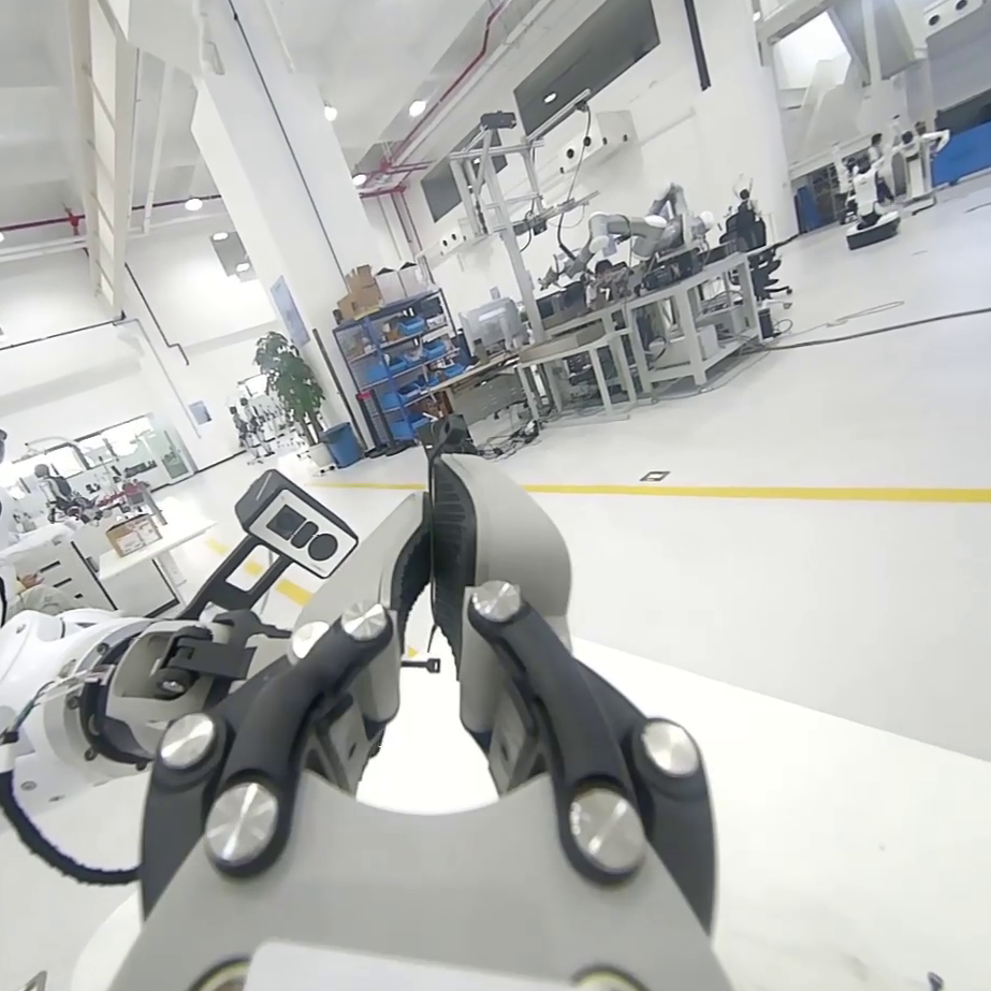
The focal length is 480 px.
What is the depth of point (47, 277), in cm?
657.4
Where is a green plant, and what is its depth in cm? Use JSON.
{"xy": [285, 368], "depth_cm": 558.6}
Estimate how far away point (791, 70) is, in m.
5.96
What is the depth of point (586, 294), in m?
4.32
